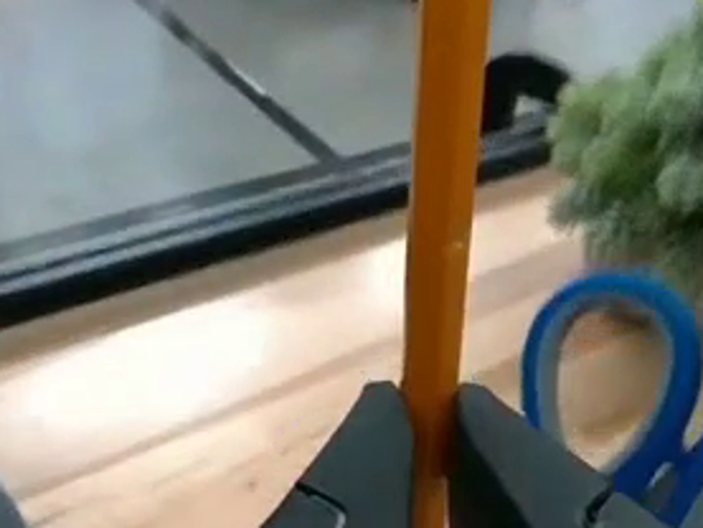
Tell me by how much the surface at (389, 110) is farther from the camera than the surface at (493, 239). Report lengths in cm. The surface at (389, 110) sits 220.7 centimetres further back.
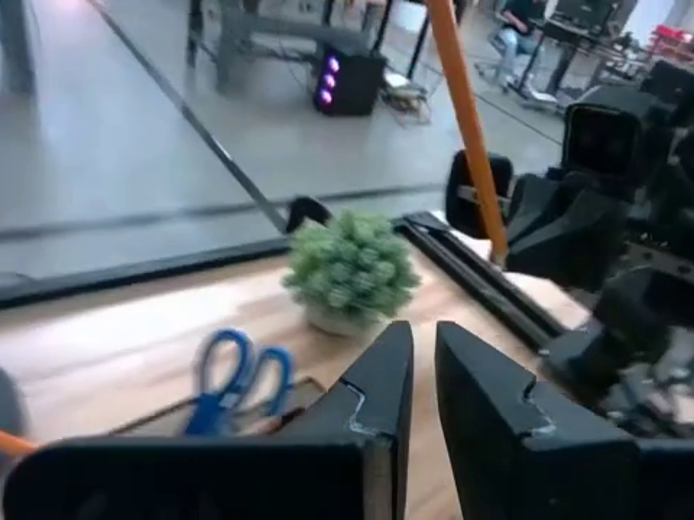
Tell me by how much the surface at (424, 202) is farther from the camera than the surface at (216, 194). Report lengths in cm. The surface at (424, 202) sits 50.9 centimetres further back.
